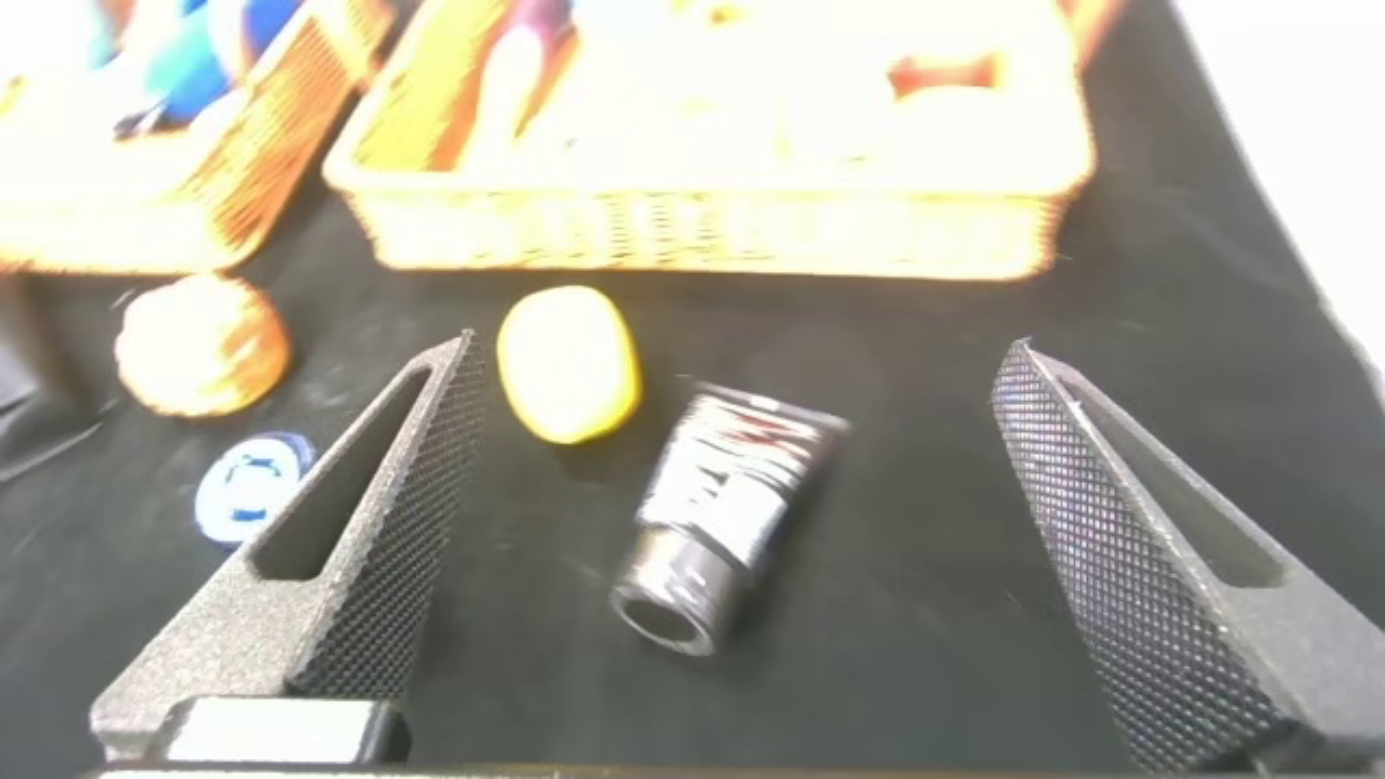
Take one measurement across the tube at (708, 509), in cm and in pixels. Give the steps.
True size: about 5.5 cm
Edge pixels: (654, 480), (767, 541)
Apparent size = sqrt((767 - 654)^2 + (541 - 480)^2) = 128 px
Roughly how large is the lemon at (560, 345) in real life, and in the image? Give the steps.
True size: about 7.7 cm
Edge pixels: (543, 292), (592, 438)
Apparent size = sqrt((592 - 543)^2 + (438 - 292)^2) = 154 px
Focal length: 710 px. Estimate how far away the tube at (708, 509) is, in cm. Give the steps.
Distance = focal length * true size / apparent size = 710 * 5.5 / 128 = 30.5 cm
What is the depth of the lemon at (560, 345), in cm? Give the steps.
Distance = focal length * true size / apparent size = 710 * 7.7 / 154 = 35.5 cm
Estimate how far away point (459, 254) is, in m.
0.43
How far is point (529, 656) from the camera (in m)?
0.30
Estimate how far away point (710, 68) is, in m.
0.48
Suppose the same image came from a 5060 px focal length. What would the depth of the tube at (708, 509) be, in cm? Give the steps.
Distance = focal length * true size / apparent size = 5060 * 5.5 / 128 = 217.4 cm
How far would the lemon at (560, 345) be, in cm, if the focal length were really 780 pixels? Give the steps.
Distance = focal length * true size / apparent size = 780 * 7.7 / 154 = 39.0 cm
